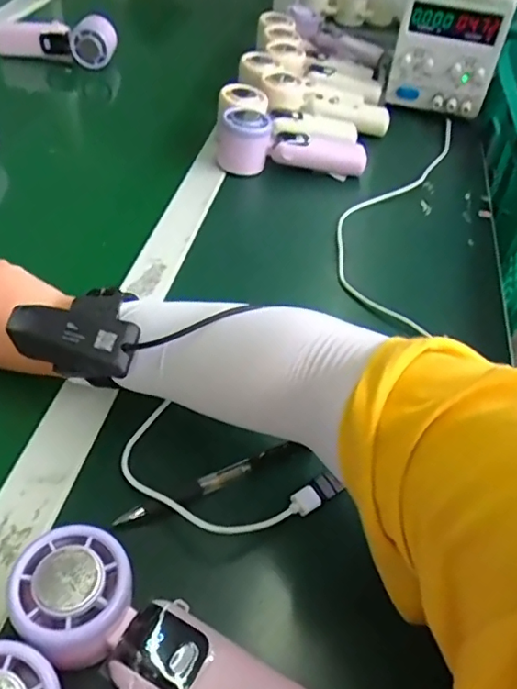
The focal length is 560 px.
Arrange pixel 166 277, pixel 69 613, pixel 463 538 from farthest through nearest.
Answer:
pixel 166 277, pixel 69 613, pixel 463 538

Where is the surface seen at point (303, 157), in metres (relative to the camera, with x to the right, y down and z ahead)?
(0.051, -0.212, 0.641)

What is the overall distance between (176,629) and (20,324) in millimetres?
187

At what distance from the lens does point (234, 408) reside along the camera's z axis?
342mm

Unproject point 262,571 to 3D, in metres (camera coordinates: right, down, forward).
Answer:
(0.002, 0.142, 0.351)

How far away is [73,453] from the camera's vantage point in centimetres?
37.6

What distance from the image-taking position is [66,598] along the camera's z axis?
26.1cm

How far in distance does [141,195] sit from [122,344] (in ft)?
2.707

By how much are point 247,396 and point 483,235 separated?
0.382m

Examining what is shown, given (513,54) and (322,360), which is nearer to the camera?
(322,360)

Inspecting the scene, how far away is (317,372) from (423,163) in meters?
0.499

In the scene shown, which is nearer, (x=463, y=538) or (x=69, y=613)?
(x=463, y=538)

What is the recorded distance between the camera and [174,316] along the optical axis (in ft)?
1.143

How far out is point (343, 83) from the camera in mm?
848

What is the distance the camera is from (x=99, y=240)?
1.110 m

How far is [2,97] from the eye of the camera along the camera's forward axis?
2.942ft

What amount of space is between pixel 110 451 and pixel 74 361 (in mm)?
74

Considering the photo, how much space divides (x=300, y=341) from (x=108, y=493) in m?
0.157

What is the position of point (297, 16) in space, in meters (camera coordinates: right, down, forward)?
(0.062, -0.512, 0.890)

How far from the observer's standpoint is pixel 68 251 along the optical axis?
3.654 feet

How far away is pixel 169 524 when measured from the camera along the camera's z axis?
1.147ft

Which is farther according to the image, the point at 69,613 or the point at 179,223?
the point at 179,223

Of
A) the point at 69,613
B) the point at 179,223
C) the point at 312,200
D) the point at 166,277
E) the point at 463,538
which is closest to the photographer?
the point at 463,538
